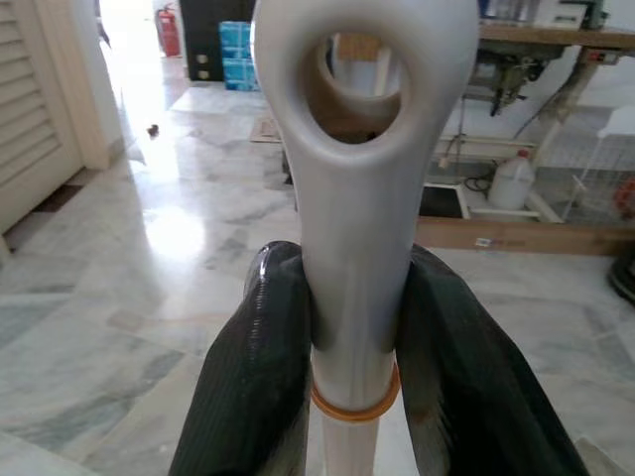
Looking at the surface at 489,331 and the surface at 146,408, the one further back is the surface at 146,408.
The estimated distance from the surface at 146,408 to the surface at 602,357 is 110.1 cm.
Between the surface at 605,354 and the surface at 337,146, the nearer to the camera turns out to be the surface at 337,146.
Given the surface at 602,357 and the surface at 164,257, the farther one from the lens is the surface at 164,257.
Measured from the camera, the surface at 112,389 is 88.2 cm away.
